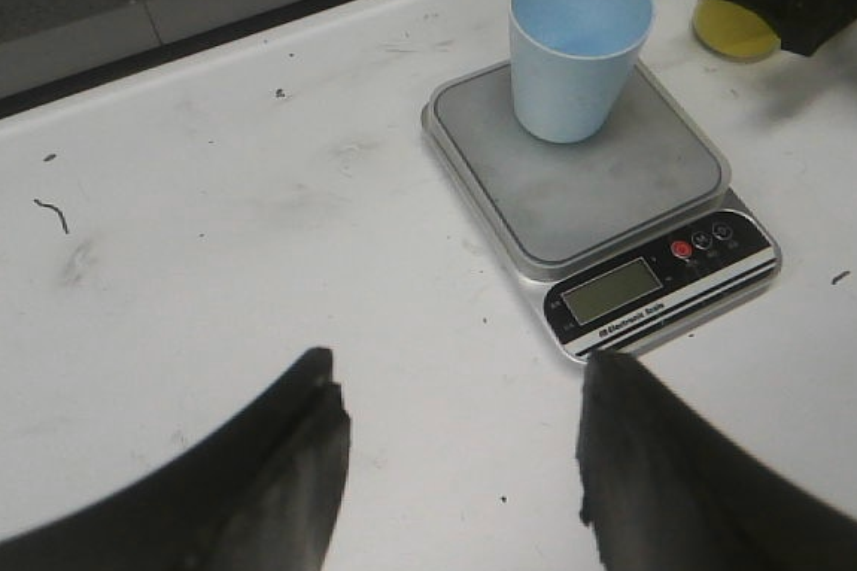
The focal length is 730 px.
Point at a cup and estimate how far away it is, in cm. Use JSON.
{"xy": [582, 12], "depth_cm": 41.5}
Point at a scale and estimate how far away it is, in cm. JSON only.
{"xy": [625, 236], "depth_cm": 40.6}
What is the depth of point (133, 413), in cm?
37.9
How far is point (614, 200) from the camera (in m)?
0.42
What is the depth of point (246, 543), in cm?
7.6
